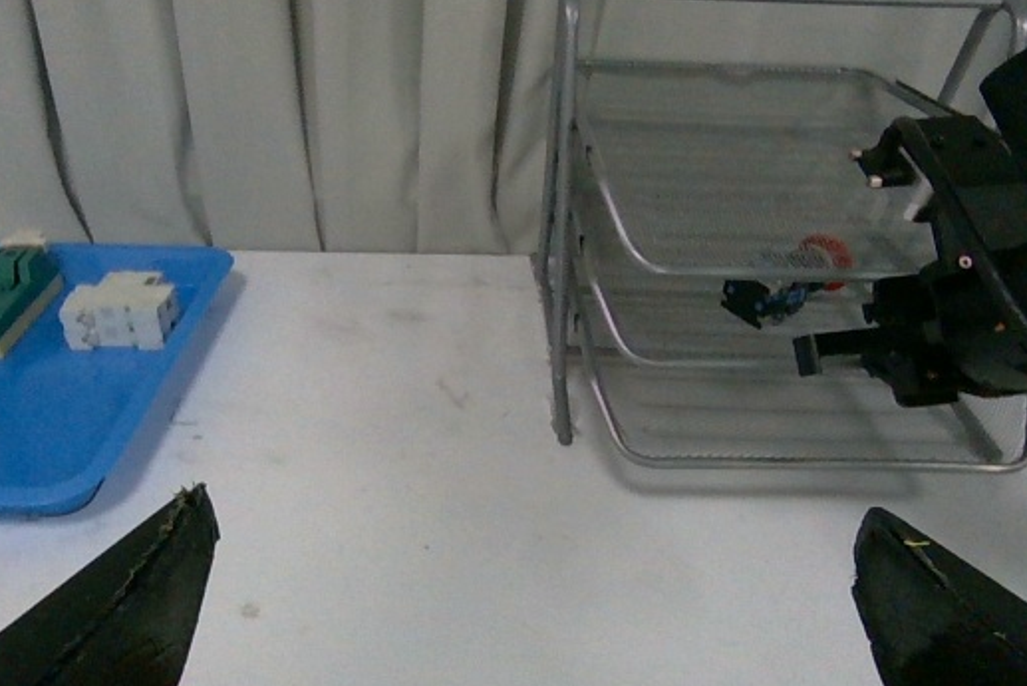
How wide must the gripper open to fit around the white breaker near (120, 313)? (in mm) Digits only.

86

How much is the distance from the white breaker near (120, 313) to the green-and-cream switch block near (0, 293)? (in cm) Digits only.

11.3

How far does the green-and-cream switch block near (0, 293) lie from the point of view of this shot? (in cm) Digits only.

62.8

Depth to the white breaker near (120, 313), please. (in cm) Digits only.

60.0

